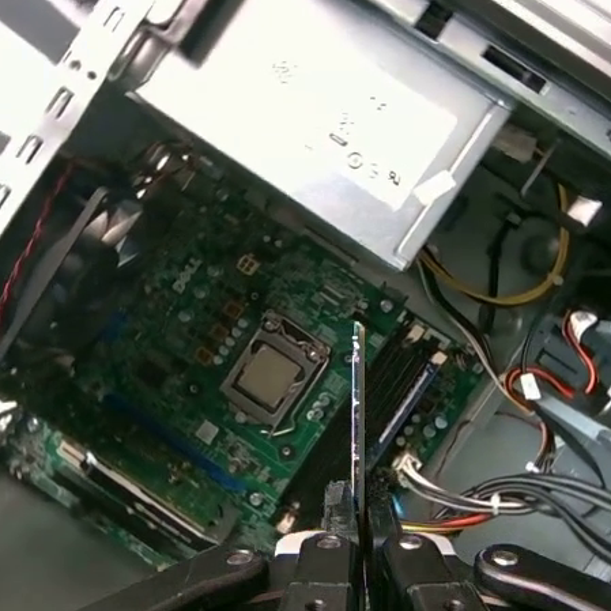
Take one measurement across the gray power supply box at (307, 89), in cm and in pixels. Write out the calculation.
Real size ≈ 11.6 cm
Endpoints: (217, 28), (458, 190)
Size in pixels = √((458 − 217)² + (190 − 28)²) = 290 px
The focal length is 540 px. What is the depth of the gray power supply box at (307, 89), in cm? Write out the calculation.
Distance from the camera = focal length × real size ÷ size in pixels = 540 × 11.6 ÷ 290 = 21.6 cm
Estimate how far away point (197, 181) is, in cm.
34.8
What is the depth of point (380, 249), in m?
0.22
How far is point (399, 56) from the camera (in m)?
0.21
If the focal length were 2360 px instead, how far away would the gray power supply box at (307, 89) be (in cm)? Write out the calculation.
Distance from the camera = focal length × real size ÷ size in pixels = 2360 × 11.6 ÷ 290 = 94.4 cm
